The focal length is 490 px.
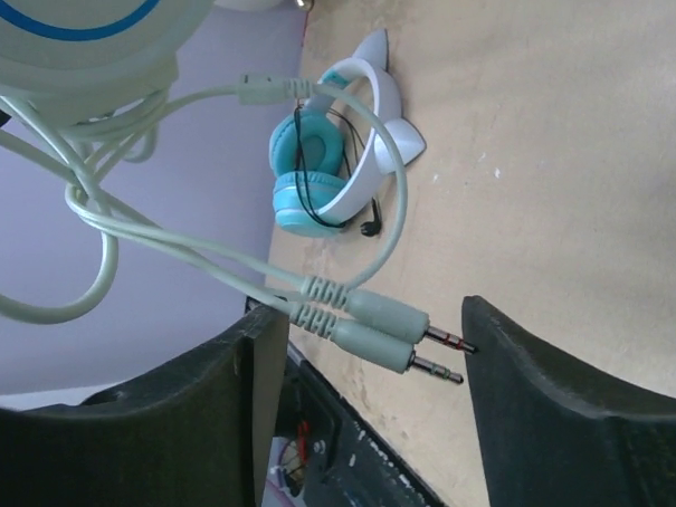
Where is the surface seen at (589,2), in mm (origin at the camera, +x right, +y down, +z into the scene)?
(143, -143, 263)

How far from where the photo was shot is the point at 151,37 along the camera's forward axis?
143mm

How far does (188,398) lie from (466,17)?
1.243 ft

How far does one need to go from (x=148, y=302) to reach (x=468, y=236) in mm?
582

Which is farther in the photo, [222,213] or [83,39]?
[222,213]

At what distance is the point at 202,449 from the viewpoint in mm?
78

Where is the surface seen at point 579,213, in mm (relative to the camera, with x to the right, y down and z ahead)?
(133, -22, 255)

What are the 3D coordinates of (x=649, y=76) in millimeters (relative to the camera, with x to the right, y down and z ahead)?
(154, -88, 225)

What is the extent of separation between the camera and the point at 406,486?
37.0 cm

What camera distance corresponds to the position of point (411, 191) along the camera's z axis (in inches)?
16.23

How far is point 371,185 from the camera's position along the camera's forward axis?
1.445ft

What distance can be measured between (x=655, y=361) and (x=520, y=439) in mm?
167

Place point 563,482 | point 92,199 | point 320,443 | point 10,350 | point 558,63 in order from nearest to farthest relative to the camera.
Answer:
1. point 563,482
2. point 92,199
3. point 558,63
4. point 320,443
5. point 10,350

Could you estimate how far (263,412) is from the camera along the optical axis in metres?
0.115

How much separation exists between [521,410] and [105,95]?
0.144 metres

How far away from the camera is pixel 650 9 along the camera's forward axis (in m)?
0.228

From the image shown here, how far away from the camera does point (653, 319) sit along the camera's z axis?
212 mm

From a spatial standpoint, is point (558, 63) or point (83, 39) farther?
point (558, 63)

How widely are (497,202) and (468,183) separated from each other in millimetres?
36

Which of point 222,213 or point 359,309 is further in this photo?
point 222,213

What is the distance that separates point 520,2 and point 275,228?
506 mm

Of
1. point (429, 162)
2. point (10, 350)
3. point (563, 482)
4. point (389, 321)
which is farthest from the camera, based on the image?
point (10, 350)

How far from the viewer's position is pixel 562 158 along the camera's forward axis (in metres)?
0.269
